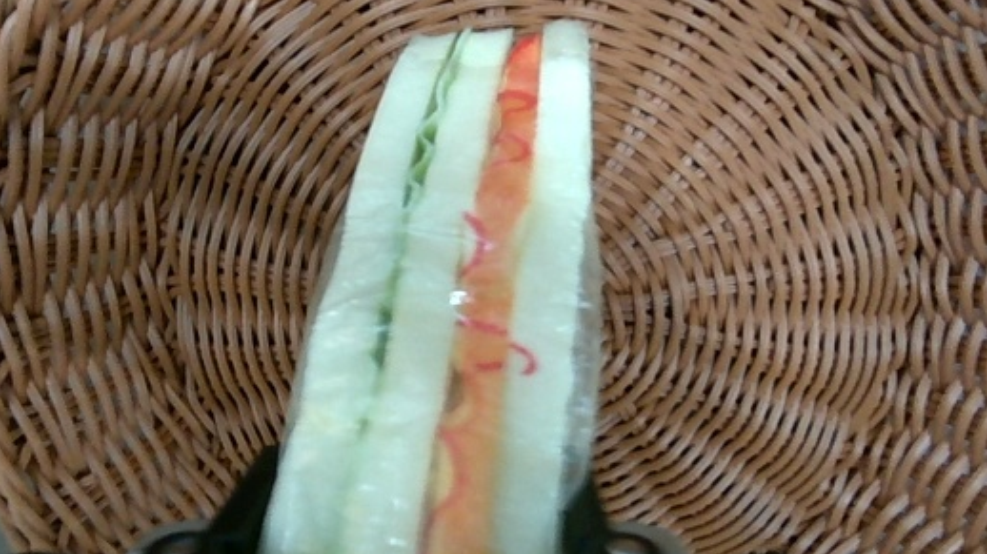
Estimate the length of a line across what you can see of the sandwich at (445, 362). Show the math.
Real size ≈ 5.4 cm
Edges: (308, 338), (597, 389)
Apparent size = √((597 - 308)² + (389 - 338)²) = 293 px
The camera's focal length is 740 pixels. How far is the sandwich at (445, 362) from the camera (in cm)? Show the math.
Distance = focal length · real size / apparent size = 740 · 5.4 / 293 = 13.6 cm
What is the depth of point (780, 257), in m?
0.205
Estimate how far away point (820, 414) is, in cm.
21.7
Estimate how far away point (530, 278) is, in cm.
14.1
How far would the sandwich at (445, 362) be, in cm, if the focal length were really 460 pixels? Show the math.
Distance = focal length · real size / apparent size = 460 · 5.4 / 293 = 8.5 cm
